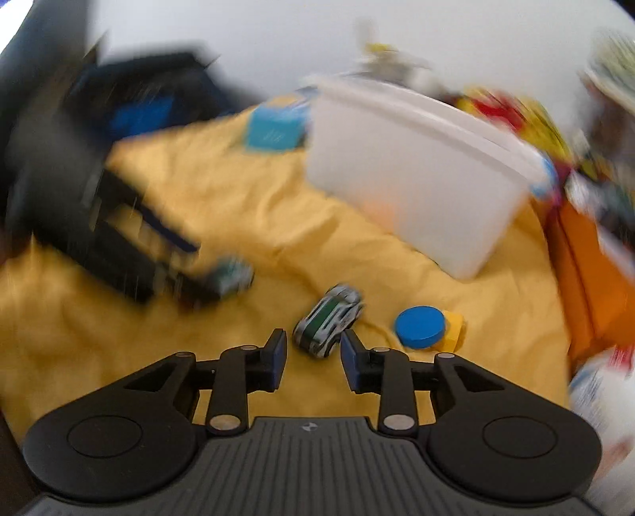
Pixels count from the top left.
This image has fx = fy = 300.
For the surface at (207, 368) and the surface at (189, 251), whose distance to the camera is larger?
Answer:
The surface at (189, 251).
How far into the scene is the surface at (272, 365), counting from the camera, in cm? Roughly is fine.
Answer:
9 cm.
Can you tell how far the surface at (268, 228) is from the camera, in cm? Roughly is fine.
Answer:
27 cm.
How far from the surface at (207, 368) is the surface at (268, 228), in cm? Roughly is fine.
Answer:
20 cm.
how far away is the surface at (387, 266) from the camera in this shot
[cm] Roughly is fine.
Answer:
26 cm.
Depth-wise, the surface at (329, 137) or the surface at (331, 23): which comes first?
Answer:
The surface at (329, 137).
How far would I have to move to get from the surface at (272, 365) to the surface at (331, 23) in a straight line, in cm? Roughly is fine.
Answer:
91 cm.
